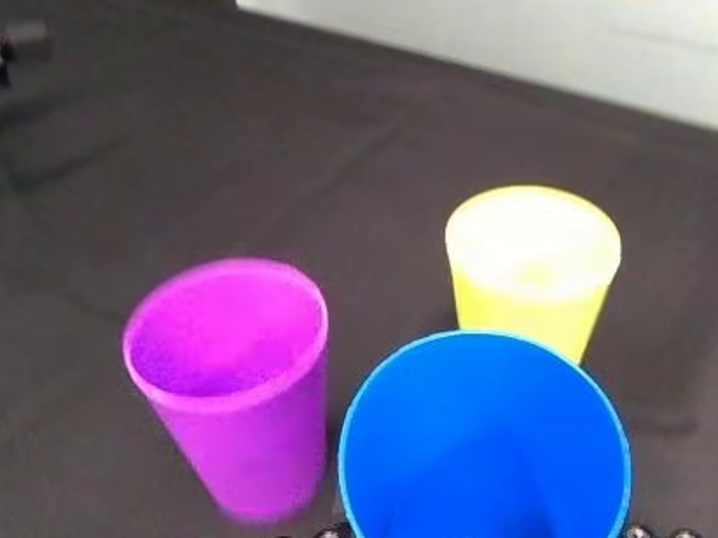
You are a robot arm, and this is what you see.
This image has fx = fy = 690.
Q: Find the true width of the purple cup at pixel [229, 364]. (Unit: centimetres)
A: 5.6
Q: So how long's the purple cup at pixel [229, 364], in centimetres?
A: 9.2
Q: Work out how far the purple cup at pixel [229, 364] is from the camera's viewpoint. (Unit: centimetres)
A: 26.2
